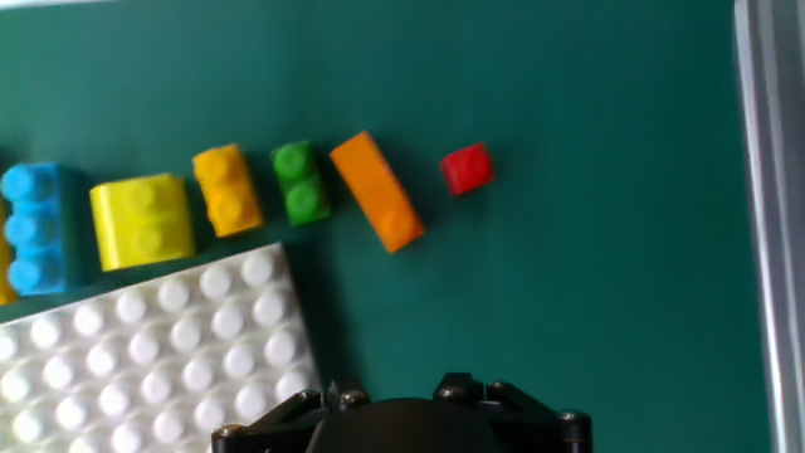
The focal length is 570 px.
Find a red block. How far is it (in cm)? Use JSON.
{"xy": [466, 167], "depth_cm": 44.7}
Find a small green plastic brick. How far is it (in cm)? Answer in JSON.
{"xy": [294, 167], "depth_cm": 44.2}
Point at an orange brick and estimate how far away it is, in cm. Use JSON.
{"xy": [359, 161], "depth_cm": 45.6}
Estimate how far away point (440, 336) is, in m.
0.491
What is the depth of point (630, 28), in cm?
50.0
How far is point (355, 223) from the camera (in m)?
0.484
